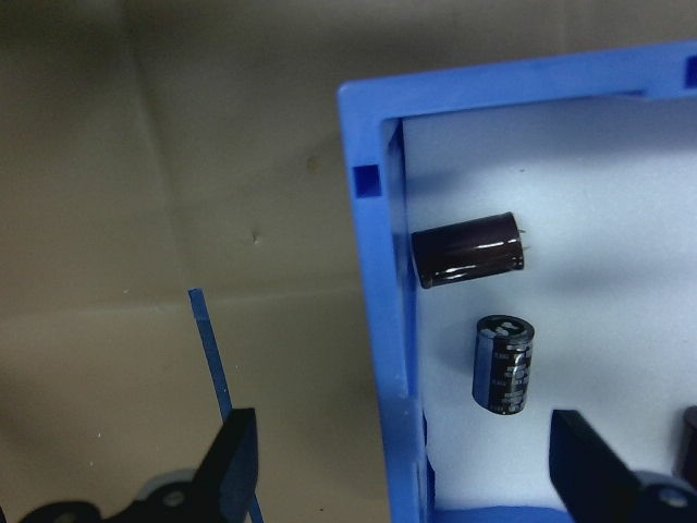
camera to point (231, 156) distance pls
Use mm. 297
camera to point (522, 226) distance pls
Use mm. 270
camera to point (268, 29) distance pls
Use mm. 273
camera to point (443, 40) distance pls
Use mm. 265
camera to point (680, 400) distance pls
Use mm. 293
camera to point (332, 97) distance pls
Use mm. 279
